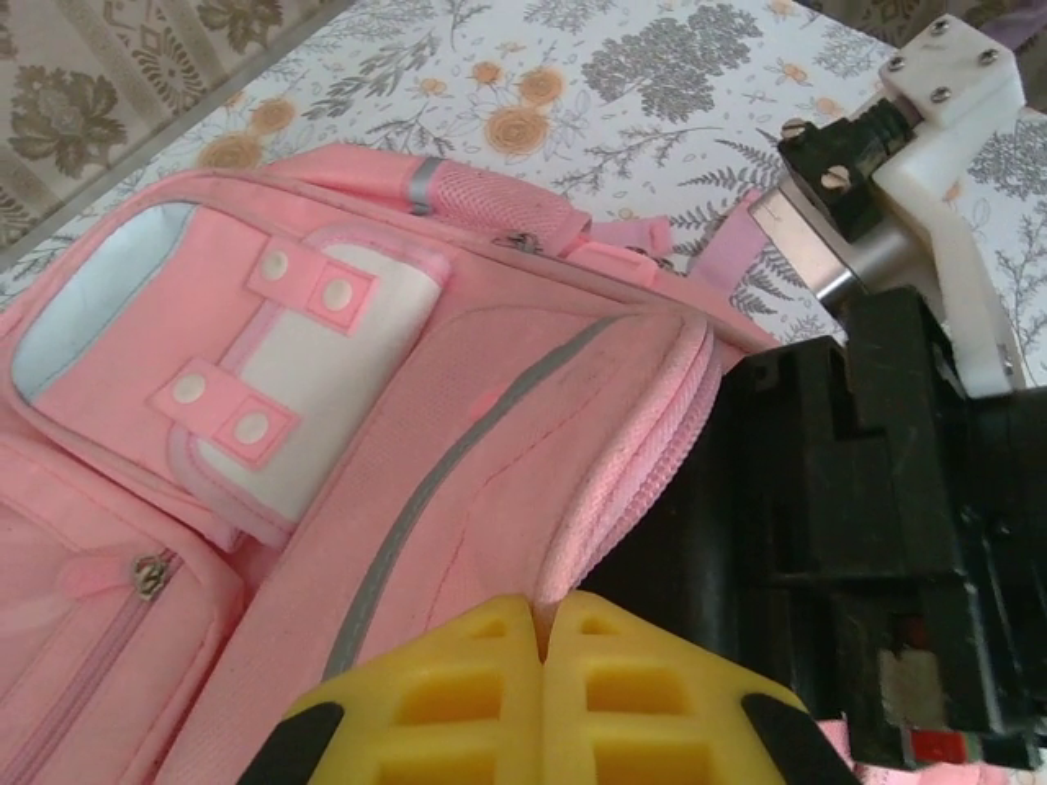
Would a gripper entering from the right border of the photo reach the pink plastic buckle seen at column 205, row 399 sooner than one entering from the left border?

no

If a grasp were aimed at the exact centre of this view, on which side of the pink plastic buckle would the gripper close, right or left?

right

